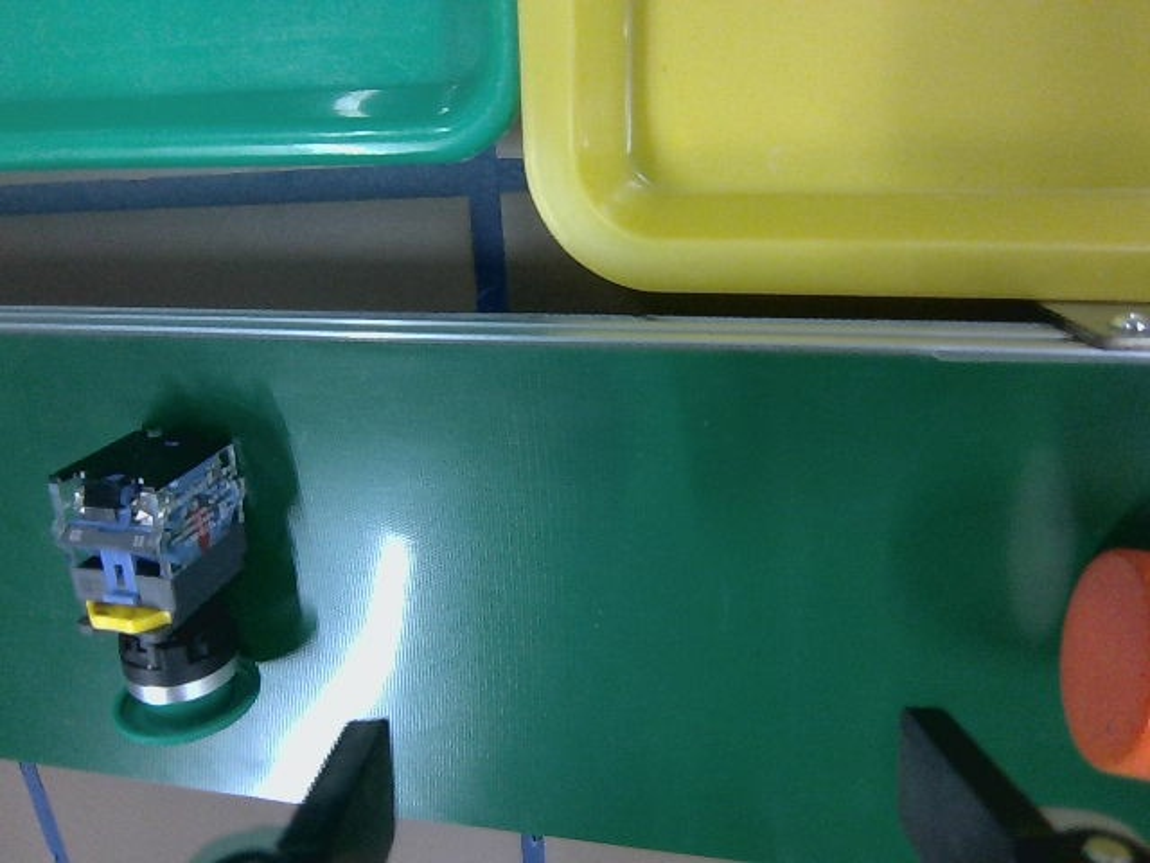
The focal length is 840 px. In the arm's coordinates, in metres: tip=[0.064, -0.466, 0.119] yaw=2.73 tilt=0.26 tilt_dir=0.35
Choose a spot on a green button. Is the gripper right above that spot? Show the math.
Green button: pixel (155, 576)
Where the gripper would land: (665, 603)
Offset right in the image ≈ -0.122 m
Offset up in the image ≈ 0.012 m
Image right, in the arm's axes = (cos(yaw), sin(yaw)) = (cos(2.73), sin(2.73)) = (-0.916, 0.400)
Image up, in the arm's axes = (-sin(yaw), cos(yaw)) = (-0.400, -0.916)
Move = offset right * image right + offset up * image up = -0.122 * (-0.916, 0.400) + 0.012 * (-0.400, -0.916) = (0.107, -0.060) m
New position = tip + move = (0.064, -0.466) + (0.107, -0.060) = (0.171, -0.526) m
Length of the move = sqrt(0.107^2 + (-0.060)^2) = 0.123 m
Lined up (within 0.02 m)? 0.123 >= 0.02, so no
